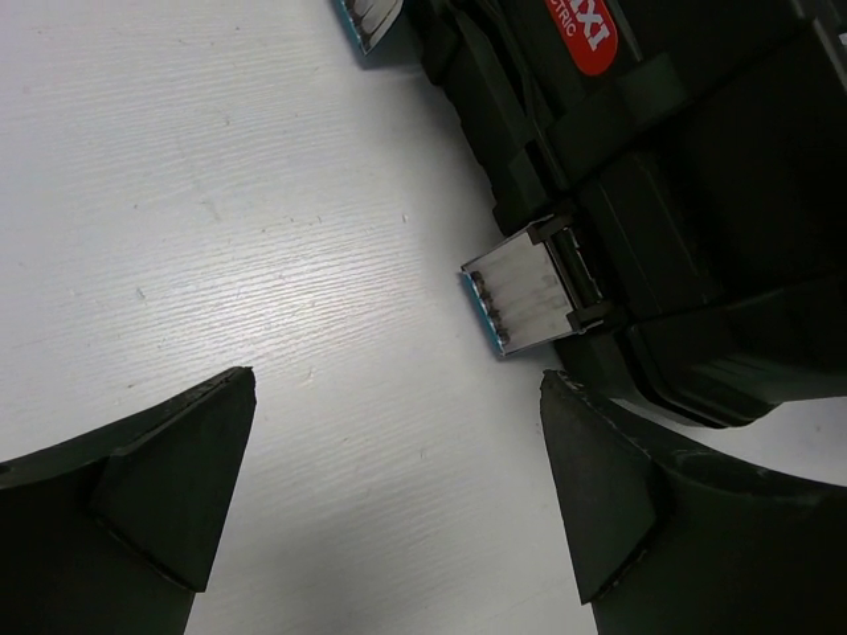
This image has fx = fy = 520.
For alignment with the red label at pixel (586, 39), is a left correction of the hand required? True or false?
False.
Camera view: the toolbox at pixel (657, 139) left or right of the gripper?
Right.
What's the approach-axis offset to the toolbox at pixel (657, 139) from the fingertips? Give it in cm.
11.6 cm.
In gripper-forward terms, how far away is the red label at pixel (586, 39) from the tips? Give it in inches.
6.1 in.
